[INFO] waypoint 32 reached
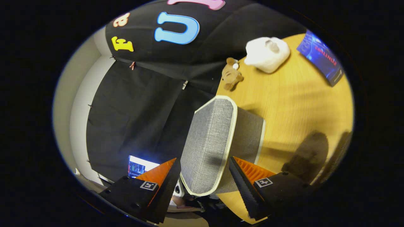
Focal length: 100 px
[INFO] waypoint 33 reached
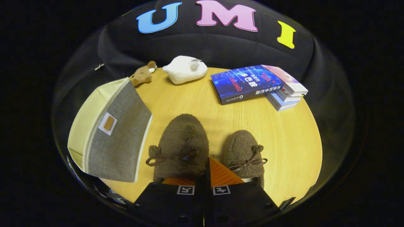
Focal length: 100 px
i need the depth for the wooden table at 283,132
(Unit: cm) 26.5
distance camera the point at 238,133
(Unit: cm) 22.0
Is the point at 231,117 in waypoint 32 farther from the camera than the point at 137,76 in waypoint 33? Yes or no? no
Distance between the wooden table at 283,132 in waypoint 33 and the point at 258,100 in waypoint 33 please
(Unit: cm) 16.7
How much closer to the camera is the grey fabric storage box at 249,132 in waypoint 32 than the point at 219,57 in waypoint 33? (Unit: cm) 29.0
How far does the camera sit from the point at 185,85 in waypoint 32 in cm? 100.6
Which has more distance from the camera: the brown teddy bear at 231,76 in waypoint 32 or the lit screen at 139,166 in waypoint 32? lit screen
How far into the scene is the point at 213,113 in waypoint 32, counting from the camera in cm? 21.9
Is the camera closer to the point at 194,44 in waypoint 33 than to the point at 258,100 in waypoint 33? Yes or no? no
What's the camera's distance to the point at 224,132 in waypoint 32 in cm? 20.5
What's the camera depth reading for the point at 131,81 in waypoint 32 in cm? 91.6
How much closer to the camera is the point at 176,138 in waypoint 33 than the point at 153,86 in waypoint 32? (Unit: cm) 83.8
